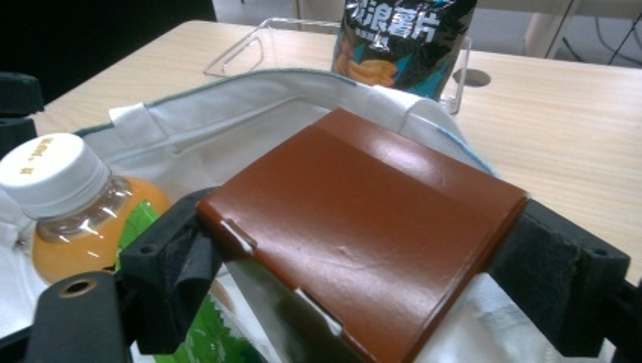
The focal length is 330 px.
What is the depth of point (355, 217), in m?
0.072
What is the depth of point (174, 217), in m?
0.077
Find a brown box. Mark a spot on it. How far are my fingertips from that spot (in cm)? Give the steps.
Where the fingertips would meet: pixel (346, 201), depth ≈ 11.2 cm
Brown box: pixel (371, 221), depth ≈ 7.1 cm
Forward = object depth - fingertip depth = 7.1 - 11.2 = -4.1 cm
Right of the fingertips ≈ 0.2 cm
Down from the fingertips ≈ 0.2 cm
Total distance = √(forward² + right² + down²) = √((-4.1)² + 0.2² + 0.2²) = 4.1 cm
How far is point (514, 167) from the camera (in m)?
0.328
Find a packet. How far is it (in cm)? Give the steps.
Pixel: (400, 37)
Edges: (341, 24), (458, 51)
Size in pixels = √((458 - 341)² + (51 - 24)²) = 120 px
True size ≈ 11.4 cm
Depth = focal length × true size / size in pixels = 330 × 11.4 / 120 = 31.4 cm
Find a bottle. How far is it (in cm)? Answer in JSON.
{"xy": [93, 207], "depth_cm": 12.9}
